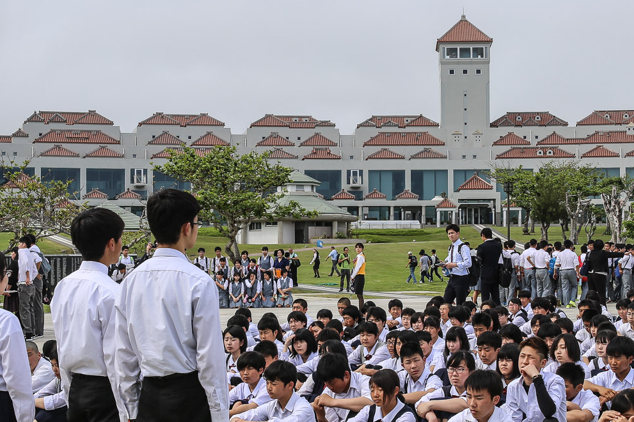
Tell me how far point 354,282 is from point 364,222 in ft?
180

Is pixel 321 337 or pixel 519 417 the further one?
pixel 321 337

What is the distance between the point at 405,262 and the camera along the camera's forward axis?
4226 cm

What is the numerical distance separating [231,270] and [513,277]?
10.5m

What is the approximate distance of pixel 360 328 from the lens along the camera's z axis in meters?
10.6

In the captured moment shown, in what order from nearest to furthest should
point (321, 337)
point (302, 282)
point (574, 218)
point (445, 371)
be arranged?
point (445, 371) → point (321, 337) → point (302, 282) → point (574, 218)

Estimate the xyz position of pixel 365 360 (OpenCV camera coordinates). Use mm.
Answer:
(559, 1716, 9833)

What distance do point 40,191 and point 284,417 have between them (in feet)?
97.2

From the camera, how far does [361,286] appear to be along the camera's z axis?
71.2 ft

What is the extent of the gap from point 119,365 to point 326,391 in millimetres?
4269

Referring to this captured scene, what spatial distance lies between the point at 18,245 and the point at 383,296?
11.3 m

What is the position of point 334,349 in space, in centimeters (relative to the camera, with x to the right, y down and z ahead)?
(18, 143, 890)

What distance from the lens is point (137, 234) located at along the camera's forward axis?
3808 cm

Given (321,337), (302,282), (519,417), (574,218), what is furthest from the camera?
(574,218)

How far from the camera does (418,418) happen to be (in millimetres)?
7155

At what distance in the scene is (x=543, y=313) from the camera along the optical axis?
1101 centimetres

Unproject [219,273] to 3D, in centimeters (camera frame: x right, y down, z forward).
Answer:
(-316, 204, 2832)

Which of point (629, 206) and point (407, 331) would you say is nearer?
point (407, 331)

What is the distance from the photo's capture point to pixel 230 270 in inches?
1108

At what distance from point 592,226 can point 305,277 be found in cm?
2773

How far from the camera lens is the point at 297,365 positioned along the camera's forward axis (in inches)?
370

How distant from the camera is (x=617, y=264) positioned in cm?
2277
